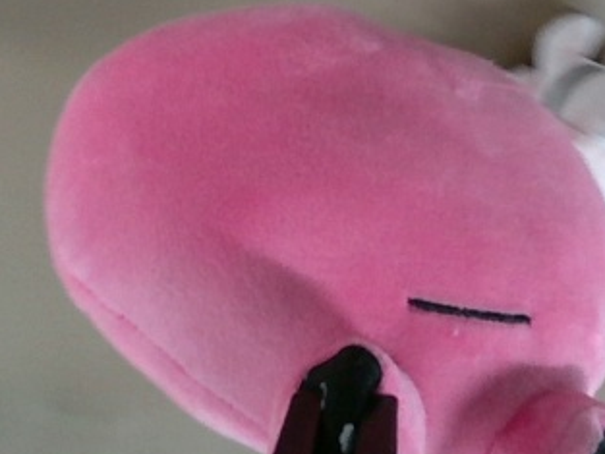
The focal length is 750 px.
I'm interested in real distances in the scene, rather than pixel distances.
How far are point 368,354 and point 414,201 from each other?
0.142 ft

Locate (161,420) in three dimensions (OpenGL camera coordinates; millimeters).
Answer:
(-134, -185, -754)

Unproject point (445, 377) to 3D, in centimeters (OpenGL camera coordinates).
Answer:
(3.2, -3.4, -16.7)

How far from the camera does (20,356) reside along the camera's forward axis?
0.69 m

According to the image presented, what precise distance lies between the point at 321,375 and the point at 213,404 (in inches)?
1.38

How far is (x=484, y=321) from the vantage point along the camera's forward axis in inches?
6.74

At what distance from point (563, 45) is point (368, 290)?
1.321ft

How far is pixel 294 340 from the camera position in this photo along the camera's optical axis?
0.542 feet

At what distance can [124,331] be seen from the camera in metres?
0.18

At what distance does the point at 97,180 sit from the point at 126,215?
0.01 meters

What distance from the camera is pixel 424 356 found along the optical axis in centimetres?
16.6

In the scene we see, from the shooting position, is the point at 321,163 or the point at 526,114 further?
the point at 526,114

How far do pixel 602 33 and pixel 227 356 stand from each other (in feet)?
1.52

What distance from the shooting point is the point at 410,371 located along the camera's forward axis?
164 mm

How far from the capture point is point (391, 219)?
0.17 meters

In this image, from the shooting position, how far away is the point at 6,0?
0.50 m

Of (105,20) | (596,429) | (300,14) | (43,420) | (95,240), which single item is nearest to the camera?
(596,429)

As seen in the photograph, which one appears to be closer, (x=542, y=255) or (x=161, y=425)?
(x=542, y=255)

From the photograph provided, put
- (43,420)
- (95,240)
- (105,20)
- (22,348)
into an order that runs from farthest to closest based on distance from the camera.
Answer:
(43,420) > (22,348) > (105,20) > (95,240)

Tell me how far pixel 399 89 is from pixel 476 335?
68 mm

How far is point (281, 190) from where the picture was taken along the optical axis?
6.99 inches

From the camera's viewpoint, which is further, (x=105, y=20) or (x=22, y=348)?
(x=22, y=348)

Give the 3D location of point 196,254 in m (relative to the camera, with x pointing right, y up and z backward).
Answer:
(-0.024, -0.006, -0.176)
